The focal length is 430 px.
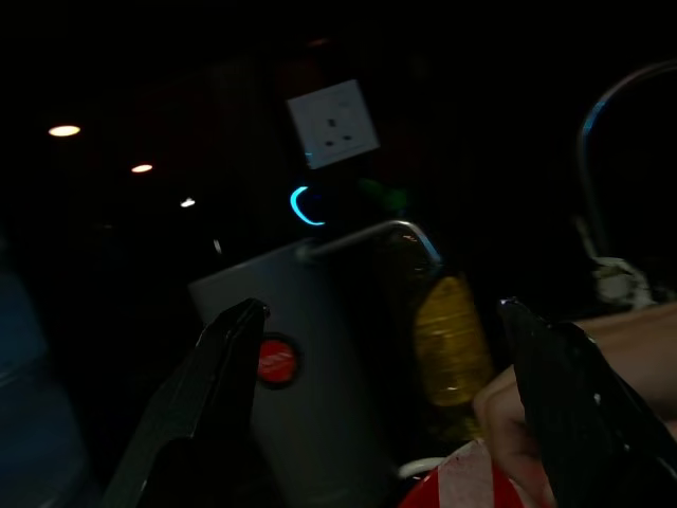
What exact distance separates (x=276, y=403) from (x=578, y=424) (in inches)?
11.94

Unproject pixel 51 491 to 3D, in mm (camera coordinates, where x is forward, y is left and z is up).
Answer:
(336, 229, -189)

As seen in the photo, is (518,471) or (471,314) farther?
(471,314)

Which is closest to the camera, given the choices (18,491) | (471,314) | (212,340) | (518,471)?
(212,340)

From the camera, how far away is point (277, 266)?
13.51 inches

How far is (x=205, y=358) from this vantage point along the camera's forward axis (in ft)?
0.257

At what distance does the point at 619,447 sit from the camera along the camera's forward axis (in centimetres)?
6.4

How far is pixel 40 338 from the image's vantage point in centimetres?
40.0

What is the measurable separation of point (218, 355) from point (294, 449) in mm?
311

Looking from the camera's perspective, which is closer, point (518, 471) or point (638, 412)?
point (638, 412)

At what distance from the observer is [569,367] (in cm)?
7.8

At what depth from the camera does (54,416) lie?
380 mm

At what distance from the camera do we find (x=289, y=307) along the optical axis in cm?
34.5

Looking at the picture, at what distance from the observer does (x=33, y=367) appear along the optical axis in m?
0.377

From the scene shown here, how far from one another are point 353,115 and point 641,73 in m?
0.315

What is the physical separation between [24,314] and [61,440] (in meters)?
0.120

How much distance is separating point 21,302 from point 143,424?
426mm

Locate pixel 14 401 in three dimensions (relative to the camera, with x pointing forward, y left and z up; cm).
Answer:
(35.1, 26.9, -12.4)

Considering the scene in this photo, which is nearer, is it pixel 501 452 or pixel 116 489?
pixel 116 489

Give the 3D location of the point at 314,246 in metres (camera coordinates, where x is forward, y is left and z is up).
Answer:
(0.353, 0.022, 0.004)

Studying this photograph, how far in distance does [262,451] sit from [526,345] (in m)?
0.335

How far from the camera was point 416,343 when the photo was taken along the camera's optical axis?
44.3cm

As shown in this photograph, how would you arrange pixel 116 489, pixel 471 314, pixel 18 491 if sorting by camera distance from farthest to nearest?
pixel 471 314 → pixel 18 491 → pixel 116 489
